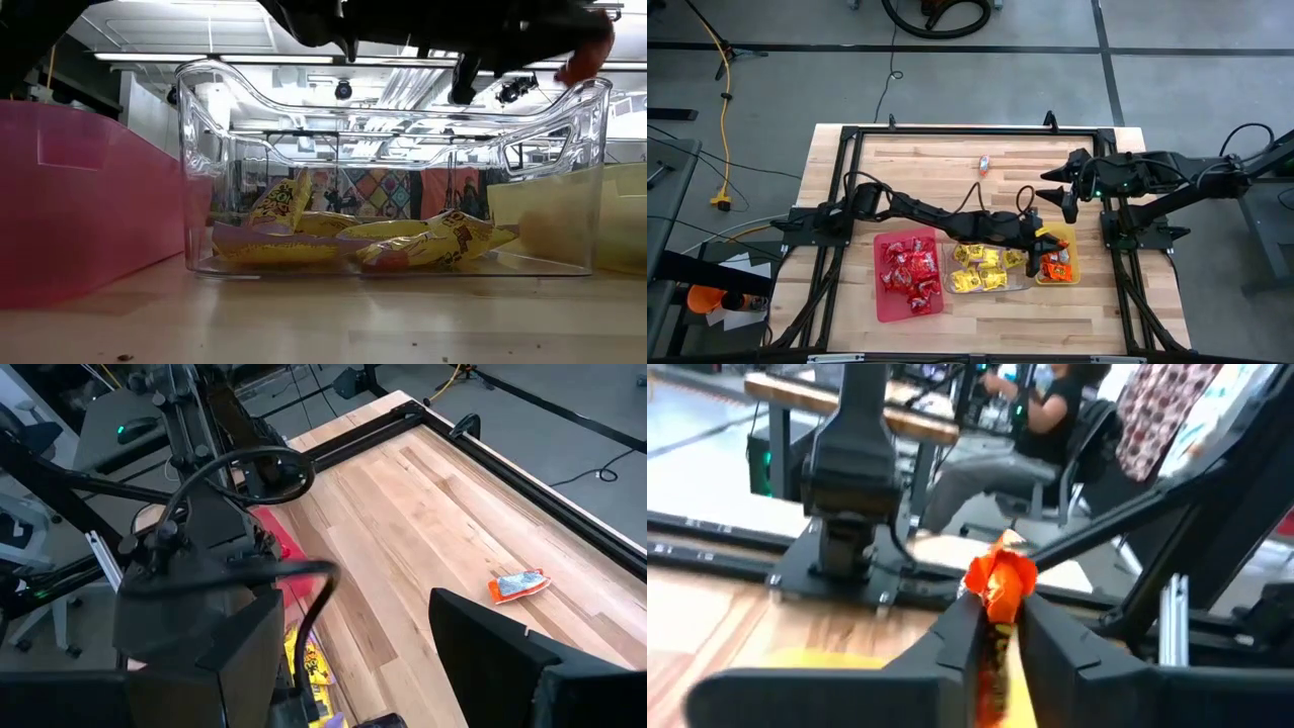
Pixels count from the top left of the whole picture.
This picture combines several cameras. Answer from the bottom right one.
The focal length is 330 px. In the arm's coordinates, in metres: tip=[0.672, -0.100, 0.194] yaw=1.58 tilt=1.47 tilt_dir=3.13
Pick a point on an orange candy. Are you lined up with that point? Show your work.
Orange candy: at (999, 578)
Where the gripper would land if lowered straight down: (1002, 605)
Error right in the picture: about -0.007 m
Error up in the picture: about -0.011 m, ignoring height (the point only appears above the landing spot because of the viewpoint)
Picture right, in the arm's axes = (cos(yaw), sin(yaw)) = (cos(1.58), sin(1.58)) = (-0.009, 1.000)
Picture up, in the arm's axes = (-sin(yaw), cos(yaw)) = (-1.000, -0.009)
Move = error right * picture right + error up * picture up = -0.007 * (-0.009, 1.000) + (-0.011) * (-1.000, -0.009) = (0.011, -0.007) m
Goal = tip + move = (0.672, -0.100) + (0.011, -0.007) = (0.683, -0.107) m
Length of the move = sqrt(0.011^2 + (-0.007)^2) = 0.013 m
Lined up (within 0.02 m)? 0.013 < 0.02, so yes
